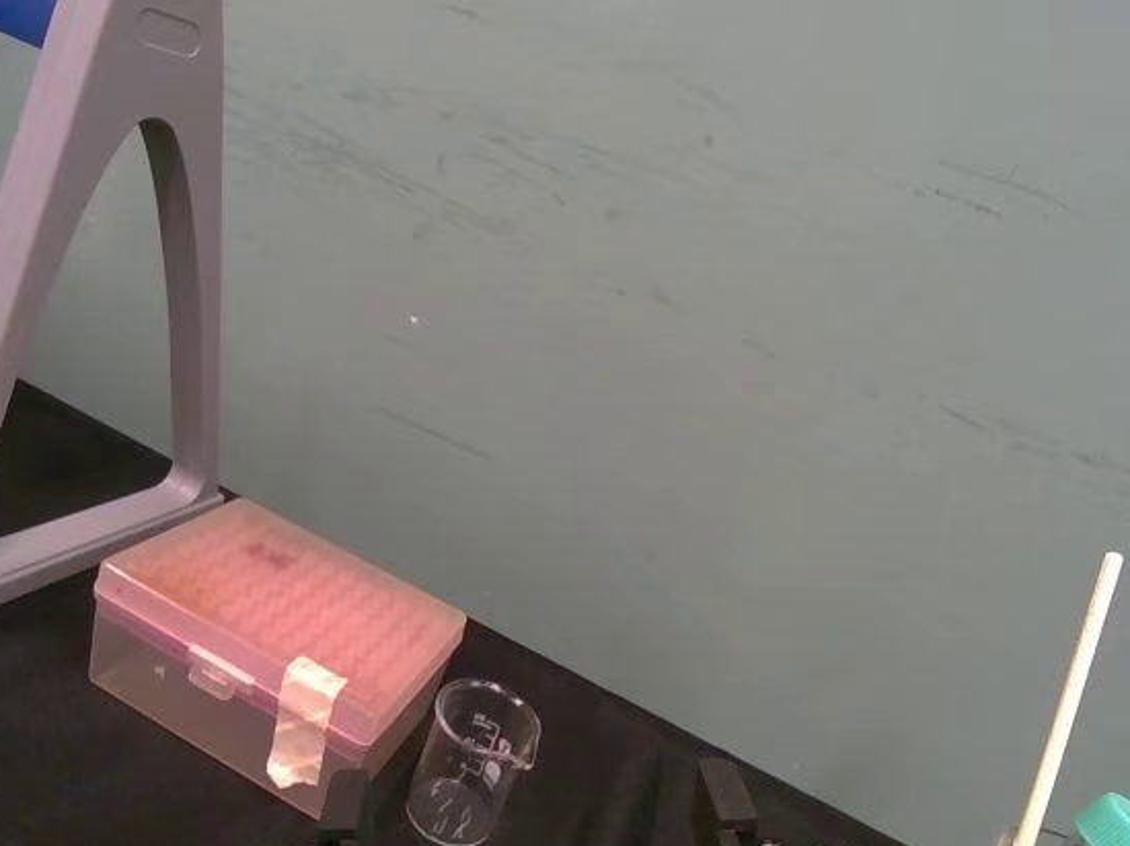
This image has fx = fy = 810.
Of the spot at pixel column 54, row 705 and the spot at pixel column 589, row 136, the spot at pixel column 54, row 705 is lower.
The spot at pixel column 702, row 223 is 8 inches above the table.
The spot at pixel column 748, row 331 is 6 inches above the table.
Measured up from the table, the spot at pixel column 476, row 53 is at 10 inches.
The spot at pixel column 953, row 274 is 9 inches above the table.
